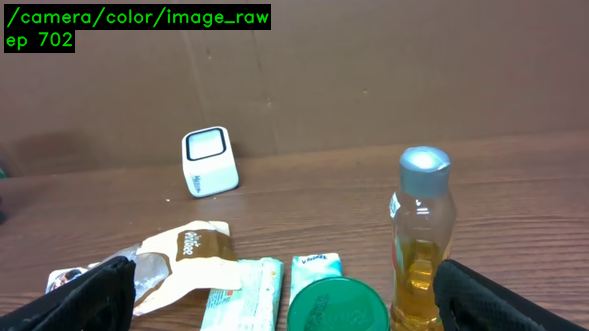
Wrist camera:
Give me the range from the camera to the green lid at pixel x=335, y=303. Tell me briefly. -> The green lid at pixel x=335, y=303 sits about 7.7 in away.
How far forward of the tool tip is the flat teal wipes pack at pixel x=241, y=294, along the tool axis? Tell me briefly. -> Around 5.4 in forward.
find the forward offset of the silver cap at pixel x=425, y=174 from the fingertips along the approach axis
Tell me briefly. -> The silver cap at pixel x=425, y=174 is 3.9 in ahead.
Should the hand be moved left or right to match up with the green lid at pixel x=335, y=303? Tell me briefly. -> It's right for the green lid at pixel x=335, y=303.
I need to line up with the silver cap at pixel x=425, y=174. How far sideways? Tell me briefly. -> Should be 3.3 in right.
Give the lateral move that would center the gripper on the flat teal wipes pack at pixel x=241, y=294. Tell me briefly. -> Close to 2.0 in left.
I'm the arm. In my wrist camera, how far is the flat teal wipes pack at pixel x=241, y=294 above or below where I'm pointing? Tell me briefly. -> Around 6.4 in down, I think.
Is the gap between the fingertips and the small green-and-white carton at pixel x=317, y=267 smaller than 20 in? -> yes
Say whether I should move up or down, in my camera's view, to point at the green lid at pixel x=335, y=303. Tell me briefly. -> Needs to go down.
